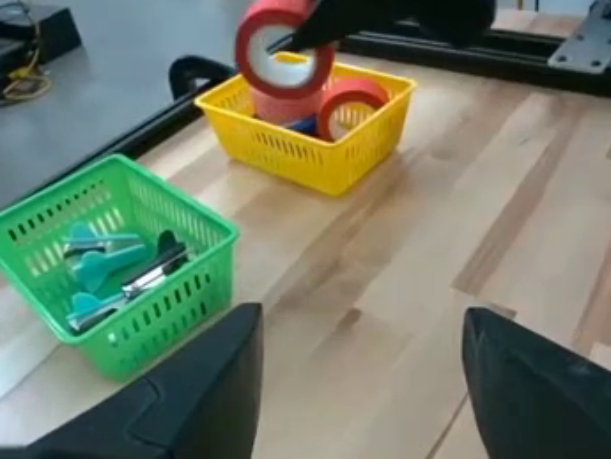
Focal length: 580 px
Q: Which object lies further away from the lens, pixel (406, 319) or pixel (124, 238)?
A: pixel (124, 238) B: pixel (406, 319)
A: A
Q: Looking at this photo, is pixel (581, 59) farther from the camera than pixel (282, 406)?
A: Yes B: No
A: A
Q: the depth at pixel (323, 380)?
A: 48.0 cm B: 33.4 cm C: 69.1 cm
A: B
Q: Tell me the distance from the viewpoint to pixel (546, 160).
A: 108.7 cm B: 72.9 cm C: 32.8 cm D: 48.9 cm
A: D
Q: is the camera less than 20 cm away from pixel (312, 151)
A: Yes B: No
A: B
